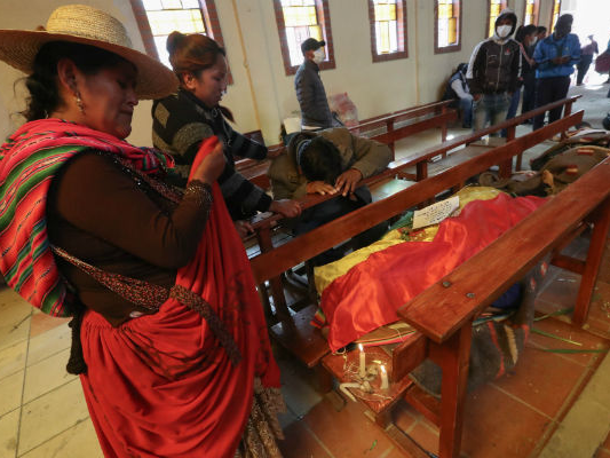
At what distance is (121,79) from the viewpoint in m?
0.85

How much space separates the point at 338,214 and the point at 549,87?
536 cm

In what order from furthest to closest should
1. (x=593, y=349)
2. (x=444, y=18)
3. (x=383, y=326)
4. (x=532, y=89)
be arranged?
(x=444, y=18), (x=532, y=89), (x=593, y=349), (x=383, y=326)

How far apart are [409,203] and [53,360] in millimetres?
2638

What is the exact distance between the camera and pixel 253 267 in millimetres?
1327

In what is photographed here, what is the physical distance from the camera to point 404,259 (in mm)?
1470

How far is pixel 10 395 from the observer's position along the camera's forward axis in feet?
6.97

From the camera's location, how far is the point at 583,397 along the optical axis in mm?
1457

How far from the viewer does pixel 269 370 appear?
1.19m

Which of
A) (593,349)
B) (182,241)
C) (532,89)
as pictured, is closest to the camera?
(182,241)

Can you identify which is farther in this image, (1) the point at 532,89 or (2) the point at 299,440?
(1) the point at 532,89

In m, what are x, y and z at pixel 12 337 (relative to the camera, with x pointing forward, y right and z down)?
(2.73, -2.37, 0.87)

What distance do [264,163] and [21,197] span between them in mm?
2643

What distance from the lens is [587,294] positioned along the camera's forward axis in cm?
175

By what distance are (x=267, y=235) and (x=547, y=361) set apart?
1564 millimetres

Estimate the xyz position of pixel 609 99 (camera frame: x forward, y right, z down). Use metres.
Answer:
(7.97, 7.35, -3.14)

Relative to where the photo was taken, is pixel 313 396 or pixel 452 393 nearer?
pixel 452 393

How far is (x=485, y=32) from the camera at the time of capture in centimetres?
923

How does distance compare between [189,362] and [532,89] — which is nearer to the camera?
[189,362]

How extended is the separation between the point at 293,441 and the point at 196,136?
1.43m

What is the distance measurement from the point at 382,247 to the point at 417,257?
226 mm

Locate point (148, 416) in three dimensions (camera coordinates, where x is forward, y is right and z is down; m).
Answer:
(0.91, -0.43, 0.51)

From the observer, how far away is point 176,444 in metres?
0.93
